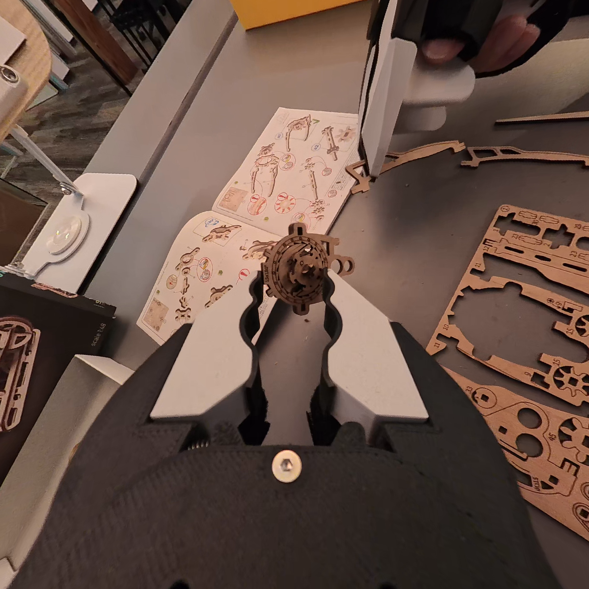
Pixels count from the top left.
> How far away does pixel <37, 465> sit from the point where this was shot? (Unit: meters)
0.221 m.
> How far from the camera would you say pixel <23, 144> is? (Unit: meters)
0.285 m.
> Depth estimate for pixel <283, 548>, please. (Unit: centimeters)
4.0 cm.
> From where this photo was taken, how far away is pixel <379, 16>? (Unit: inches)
6.5 in.
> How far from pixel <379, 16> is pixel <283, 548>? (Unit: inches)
10.4 in.
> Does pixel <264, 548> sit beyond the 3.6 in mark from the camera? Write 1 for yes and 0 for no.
0
